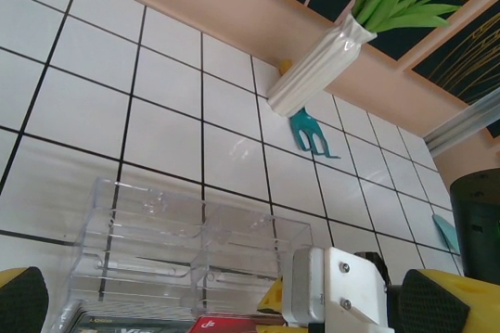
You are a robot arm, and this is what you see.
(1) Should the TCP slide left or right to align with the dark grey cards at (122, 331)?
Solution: Left, that's it.
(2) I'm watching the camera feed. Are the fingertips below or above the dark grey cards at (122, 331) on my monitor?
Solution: In the image, the fingertips are above the dark grey cards at (122, 331).
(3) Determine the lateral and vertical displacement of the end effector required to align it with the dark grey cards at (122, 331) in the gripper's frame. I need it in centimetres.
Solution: Move 7.3 centimetres left and 16.9 centimetres down.
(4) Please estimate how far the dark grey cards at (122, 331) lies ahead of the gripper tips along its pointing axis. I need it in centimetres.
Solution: Estimated 11.5 centimetres.
